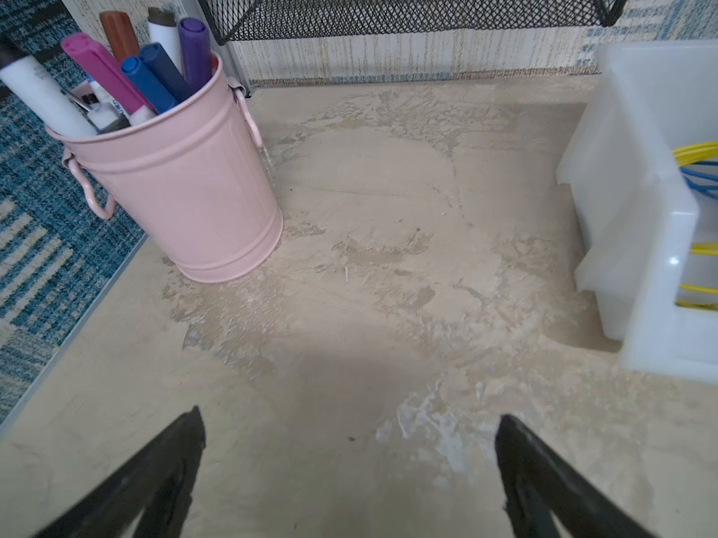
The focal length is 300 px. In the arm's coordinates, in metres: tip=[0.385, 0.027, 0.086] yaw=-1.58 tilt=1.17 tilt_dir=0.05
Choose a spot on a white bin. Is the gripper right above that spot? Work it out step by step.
White bin: at (678, 92)
Going straight down, the gripper lands at: (364, 468)
Gap right in the image ≈ 0.212 m
Gap up in the image ≈ 0.175 m
Image right, in the arm's axes = (cos(yaw), sin(yaw)) = (cos(-1.58), sin(-1.58)) = (-0.009, -1.000)
Image up, in the arm's axes = (-sin(yaw), cos(yaw)) = (1.000, -0.009)
Move = gap right * image right + gap up * image up = 0.212 * (-0.009, -1.000) + 0.175 * (1.000, -0.009) = (0.173, -0.214) m
Target = tip + move = (0.385, 0.027) + (0.173, -0.214) = (0.558, -0.187) m
Length of the move = sqrt(0.173^2 + (-0.214)^2) = 0.275 m
Lined up (within 0.02 m)? 0.275 >= 0.02, so no
